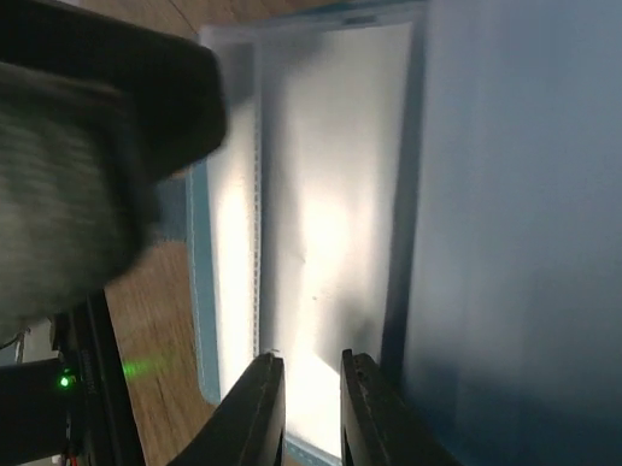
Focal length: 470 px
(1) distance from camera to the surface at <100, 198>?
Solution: 0.037 m.
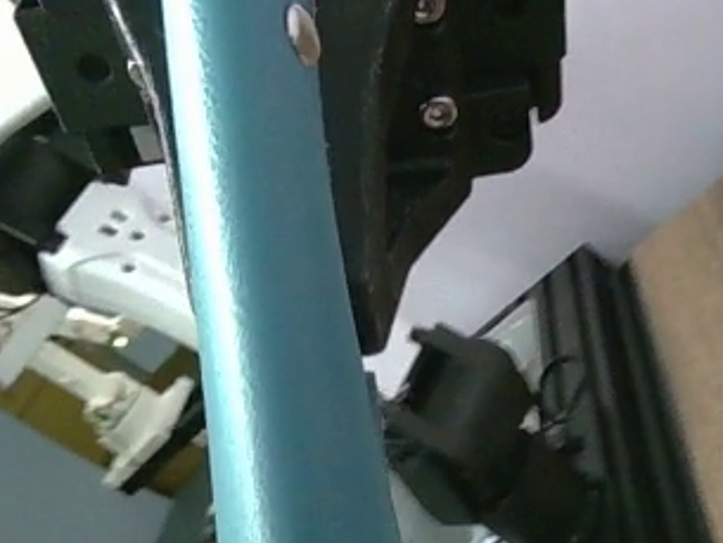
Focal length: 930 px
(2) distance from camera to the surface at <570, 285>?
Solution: 0.748 m.
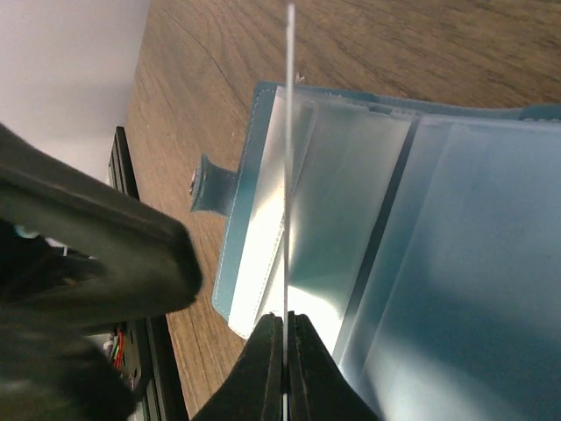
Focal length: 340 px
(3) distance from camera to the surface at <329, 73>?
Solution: 0.133 m.
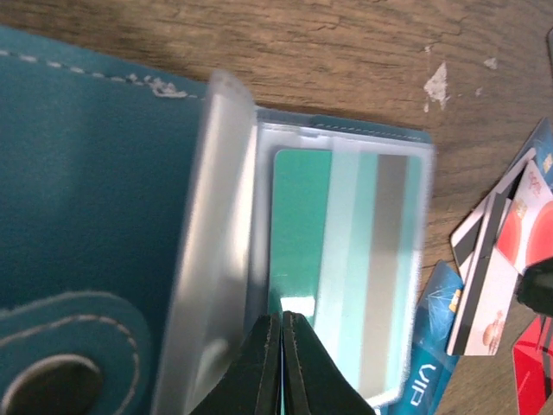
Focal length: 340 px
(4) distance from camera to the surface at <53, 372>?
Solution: 0.070 m.
